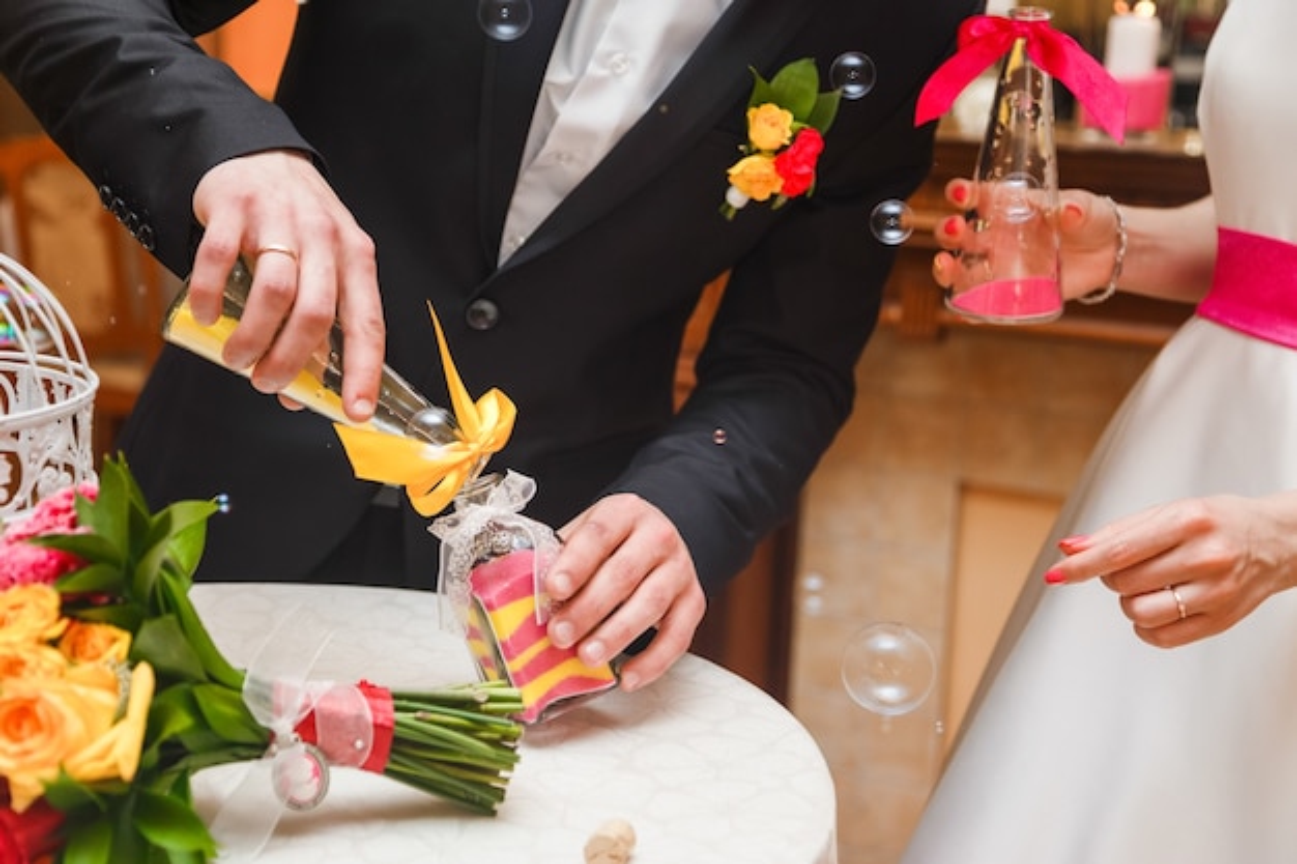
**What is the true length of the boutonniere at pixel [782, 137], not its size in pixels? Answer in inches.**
5 inches.

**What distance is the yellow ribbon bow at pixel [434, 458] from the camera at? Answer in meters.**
1.42 meters.

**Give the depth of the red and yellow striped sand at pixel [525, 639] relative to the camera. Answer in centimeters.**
146 centimeters.

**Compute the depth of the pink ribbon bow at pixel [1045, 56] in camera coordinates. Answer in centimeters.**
159 centimeters.

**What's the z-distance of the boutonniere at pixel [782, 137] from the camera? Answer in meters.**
1.62 meters.

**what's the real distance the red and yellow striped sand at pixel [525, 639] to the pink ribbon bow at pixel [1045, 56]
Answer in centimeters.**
50 centimeters.

